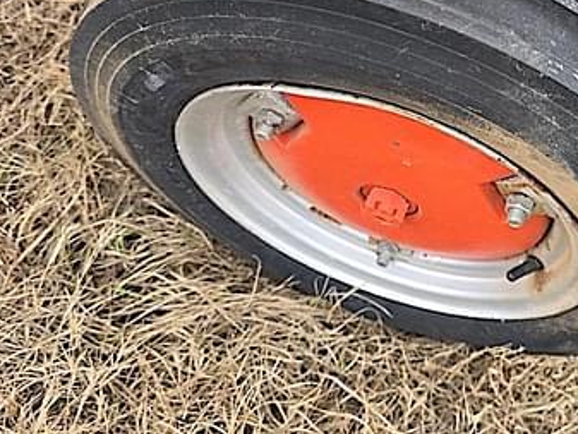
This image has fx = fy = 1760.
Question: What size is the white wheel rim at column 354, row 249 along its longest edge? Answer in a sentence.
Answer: It measures roughly 0.47 m.

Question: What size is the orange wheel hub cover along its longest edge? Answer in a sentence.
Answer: It measures roughly 0.30 m.

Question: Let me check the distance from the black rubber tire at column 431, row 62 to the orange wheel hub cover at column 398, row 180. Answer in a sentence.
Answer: The distance is about 0.30 m.

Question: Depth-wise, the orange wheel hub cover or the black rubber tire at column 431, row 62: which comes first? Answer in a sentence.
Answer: That would be the black rubber tire.

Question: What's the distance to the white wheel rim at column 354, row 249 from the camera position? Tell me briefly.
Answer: 1.98 m.

